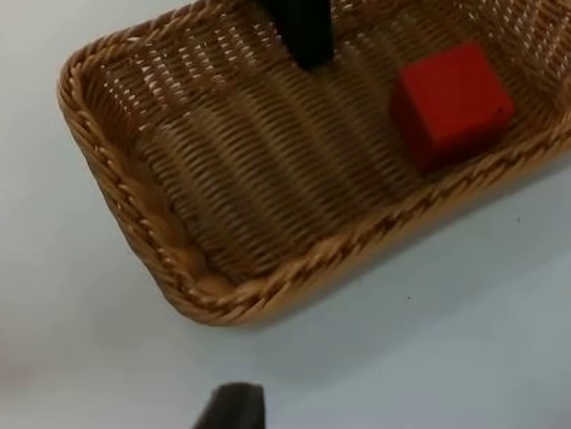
| lens-to-basket at pixel (203, 284) distance | 448 millimeters |
| range to pixel (367, 16) | 573 millimeters |
| the cube at pixel (450, 105) depth estimate | 475 millimeters |
| direct distance the basket at pixel (203, 284)–pixel (220, 301) | 21 millimeters |
| lens-to-pixel (500, 203) distance | 520 millimeters |
| depth of pixel (452, 382) | 466 millimeters |
| pixel (563, 209) ↔ the cube at pixel (450, 105) distance | 103 millimeters |
| pixel (563, 209) compared to pixel (220, 301), nearer | pixel (220, 301) |
